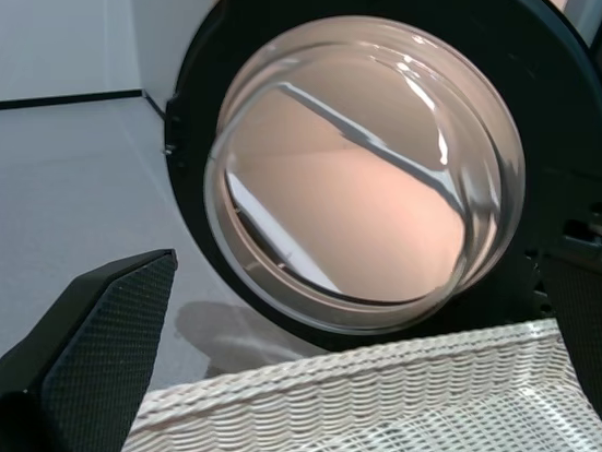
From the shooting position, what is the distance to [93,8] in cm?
146.8

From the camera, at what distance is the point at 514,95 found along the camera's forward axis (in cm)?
31.6

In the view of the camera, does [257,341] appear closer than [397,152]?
No

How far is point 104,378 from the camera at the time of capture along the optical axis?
3.03 inches

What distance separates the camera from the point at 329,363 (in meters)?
0.291

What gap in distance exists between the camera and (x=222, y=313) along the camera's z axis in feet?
2.737

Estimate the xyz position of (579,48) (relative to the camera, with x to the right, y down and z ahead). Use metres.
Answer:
(0.199, -0.127, 0.297)

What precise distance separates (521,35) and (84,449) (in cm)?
34.2

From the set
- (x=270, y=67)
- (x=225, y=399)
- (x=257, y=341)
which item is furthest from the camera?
(x=257, y=341)

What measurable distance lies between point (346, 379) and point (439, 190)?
0.533 ft

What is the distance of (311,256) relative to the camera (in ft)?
1.315

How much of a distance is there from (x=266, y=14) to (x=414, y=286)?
26.6cm

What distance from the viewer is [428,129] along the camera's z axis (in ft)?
1.070

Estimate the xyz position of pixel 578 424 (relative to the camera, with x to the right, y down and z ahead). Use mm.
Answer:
(249, 178, 374)

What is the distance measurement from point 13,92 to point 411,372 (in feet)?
5.658

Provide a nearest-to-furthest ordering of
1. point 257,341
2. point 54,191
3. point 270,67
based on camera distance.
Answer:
point 270,67 → point 257,341 → point 54,191

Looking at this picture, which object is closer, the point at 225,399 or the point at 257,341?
the point at 225,399

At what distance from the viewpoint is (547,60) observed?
297mm

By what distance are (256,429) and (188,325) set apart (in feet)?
1.829

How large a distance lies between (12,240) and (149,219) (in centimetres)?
29.4

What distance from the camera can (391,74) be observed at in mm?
322

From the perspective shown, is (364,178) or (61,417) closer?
(61,417)

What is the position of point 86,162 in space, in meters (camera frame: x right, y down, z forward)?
(-0.631, -0.188, 1.274)
